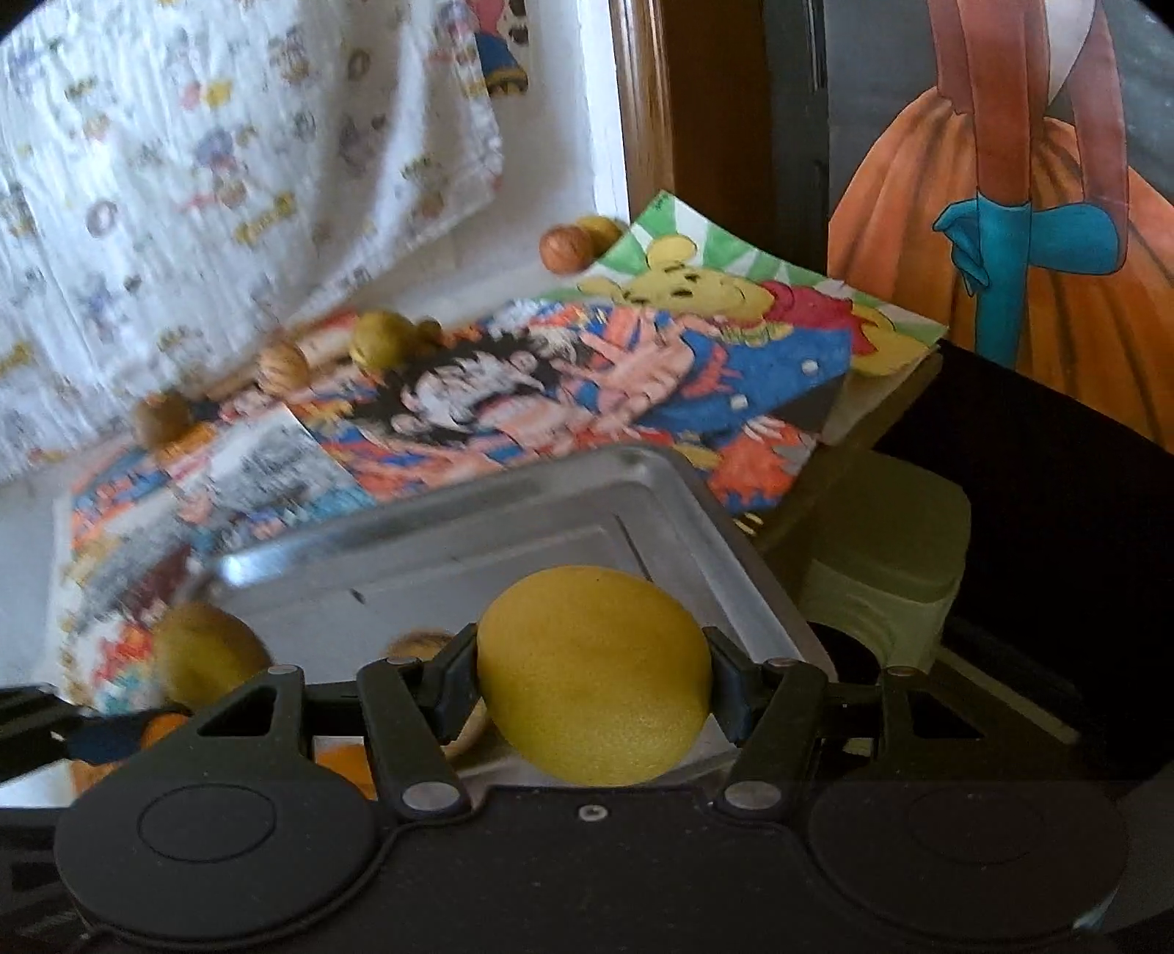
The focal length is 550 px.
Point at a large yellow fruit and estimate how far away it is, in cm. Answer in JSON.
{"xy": [593, 667], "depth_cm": 10.6}
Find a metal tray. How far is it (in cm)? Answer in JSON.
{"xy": [328, 594], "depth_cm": 26.4}
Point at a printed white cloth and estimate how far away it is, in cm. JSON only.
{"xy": [210, 170], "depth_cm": 34.0}
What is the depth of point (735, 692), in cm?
10.0
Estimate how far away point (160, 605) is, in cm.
25.5
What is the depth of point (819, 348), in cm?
31.9
